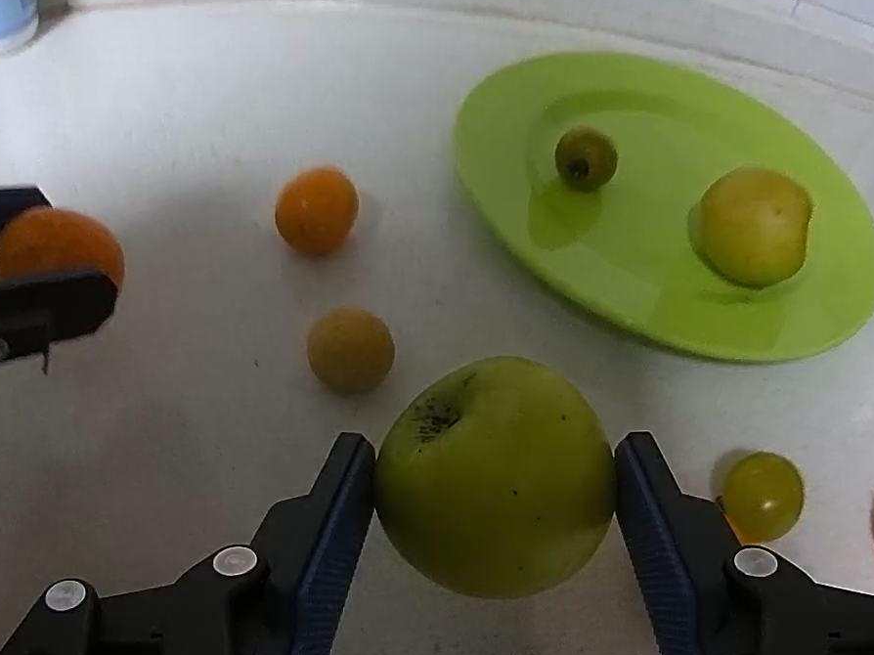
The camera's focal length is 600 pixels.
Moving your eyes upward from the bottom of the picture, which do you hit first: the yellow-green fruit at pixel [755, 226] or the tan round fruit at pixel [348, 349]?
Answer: the tan round fruit
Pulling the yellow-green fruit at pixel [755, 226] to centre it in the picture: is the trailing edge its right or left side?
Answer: right
